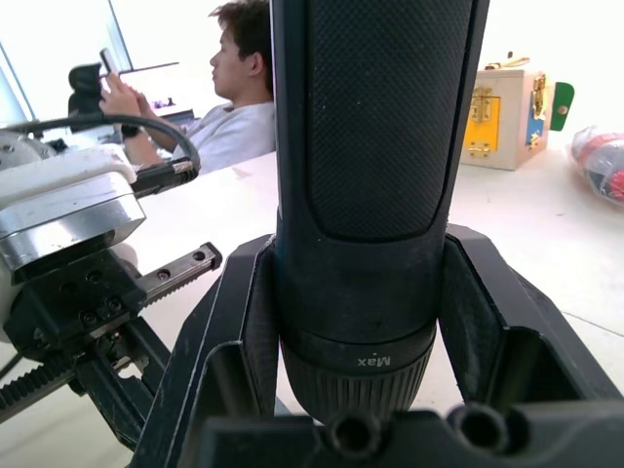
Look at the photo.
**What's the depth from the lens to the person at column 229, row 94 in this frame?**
1012 mm.

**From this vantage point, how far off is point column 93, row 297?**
134 mm.

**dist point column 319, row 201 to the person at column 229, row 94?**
1036 mm.

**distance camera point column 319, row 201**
69 mm.

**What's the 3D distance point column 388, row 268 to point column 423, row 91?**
33 mm.

